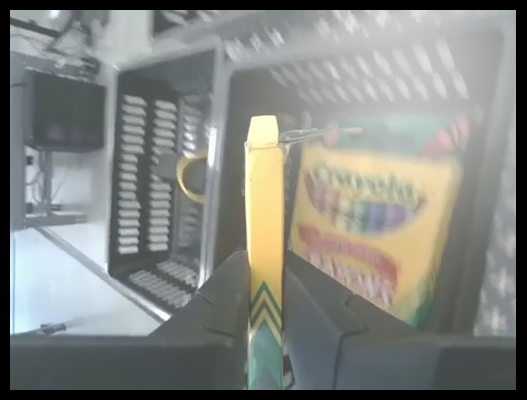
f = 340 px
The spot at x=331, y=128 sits 7.1in from the camera.
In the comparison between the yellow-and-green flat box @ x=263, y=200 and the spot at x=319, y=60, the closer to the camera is the yellow-and-green flat box @ x=263, y=200.
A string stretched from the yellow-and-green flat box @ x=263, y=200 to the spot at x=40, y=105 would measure 96.6in.
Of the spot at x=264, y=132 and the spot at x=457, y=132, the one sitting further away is the spot at x=457, y=132.
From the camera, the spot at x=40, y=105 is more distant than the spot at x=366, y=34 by 74.3in.
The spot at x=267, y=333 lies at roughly 3.6in from the camera.
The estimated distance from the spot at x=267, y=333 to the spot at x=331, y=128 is 4.7in.
